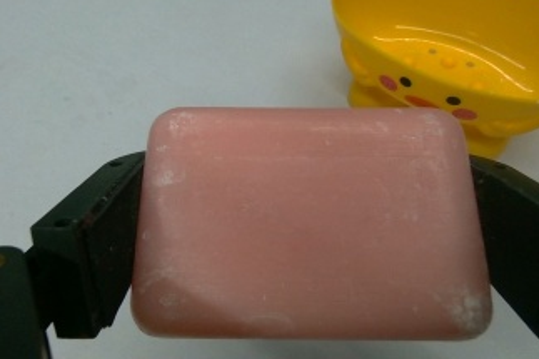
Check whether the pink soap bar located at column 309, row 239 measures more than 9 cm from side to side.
No
